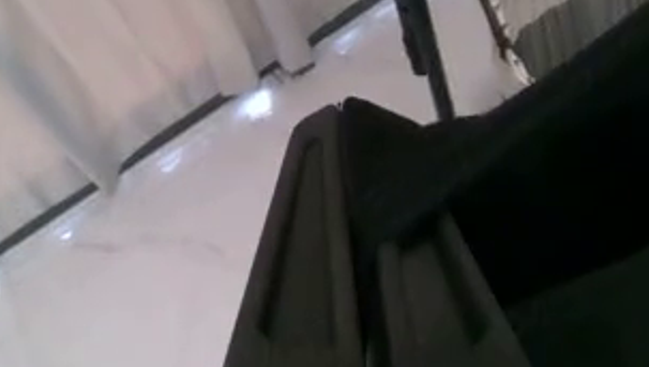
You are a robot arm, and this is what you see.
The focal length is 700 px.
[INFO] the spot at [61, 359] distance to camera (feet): 4.5
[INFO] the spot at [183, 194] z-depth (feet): 5.2
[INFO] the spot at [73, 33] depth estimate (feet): 4.8
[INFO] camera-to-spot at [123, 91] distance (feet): 5.3
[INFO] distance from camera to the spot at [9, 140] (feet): 5.0
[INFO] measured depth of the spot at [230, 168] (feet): 5.2
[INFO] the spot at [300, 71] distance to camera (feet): 5.7
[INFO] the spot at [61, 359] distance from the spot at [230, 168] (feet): 1.8
